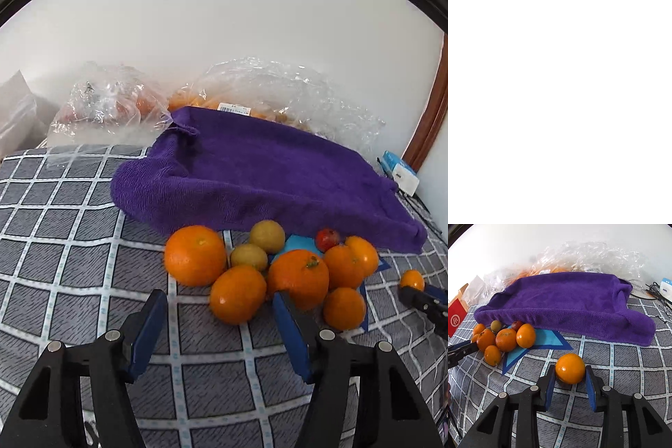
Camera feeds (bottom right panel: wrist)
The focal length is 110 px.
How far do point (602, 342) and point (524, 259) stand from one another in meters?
0.54

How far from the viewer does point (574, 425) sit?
0.08 m

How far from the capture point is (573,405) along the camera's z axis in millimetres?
94

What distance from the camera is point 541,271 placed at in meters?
0.36

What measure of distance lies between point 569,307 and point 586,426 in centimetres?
19.5

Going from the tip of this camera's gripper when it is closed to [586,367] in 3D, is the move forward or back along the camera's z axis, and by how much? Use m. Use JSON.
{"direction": "back", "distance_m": 0.021}

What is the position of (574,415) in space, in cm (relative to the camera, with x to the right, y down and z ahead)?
(1.3, 8.2, 8.7)

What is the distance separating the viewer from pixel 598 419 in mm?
78

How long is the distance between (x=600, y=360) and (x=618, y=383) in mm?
37

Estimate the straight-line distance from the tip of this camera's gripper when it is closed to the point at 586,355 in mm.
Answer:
28

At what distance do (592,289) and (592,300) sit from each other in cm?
5.9

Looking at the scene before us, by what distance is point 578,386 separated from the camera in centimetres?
10.8

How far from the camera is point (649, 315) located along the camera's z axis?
156 mm

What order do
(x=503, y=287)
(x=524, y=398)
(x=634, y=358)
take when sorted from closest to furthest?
(x=524, y=398) < (x=634, y=358) < (x=503, y=287)

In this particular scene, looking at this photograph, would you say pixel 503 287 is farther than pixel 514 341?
Yes

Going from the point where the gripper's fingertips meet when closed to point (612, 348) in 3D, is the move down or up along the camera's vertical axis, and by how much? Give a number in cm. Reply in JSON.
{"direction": "up", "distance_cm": 2.6}

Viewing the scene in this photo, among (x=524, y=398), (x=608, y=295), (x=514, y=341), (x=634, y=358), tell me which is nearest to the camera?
(x=524, y=398)

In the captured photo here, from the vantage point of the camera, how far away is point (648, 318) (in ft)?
0.36

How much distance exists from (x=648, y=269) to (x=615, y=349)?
446mm

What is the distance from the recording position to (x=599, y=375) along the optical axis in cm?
11.2

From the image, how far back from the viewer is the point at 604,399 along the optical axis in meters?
0.06

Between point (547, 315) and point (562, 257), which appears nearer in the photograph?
point (547, 315)

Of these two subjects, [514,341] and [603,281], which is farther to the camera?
[603,281]

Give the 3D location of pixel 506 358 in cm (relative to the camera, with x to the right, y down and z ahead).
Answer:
(-8.9, 3.4, 15.4)

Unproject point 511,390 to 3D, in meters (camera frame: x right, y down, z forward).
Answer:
(-0.065, 0.070, 0.115)

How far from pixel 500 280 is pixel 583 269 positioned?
33.3 centimetres

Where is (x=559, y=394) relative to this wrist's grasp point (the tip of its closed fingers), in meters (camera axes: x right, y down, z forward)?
(-0.016, 0.022, -0.021)
